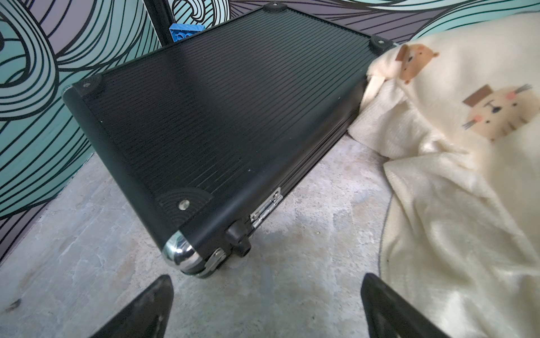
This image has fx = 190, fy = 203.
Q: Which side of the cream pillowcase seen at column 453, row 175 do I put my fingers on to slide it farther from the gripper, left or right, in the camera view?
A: left
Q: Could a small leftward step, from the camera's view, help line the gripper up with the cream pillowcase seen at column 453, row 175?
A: no
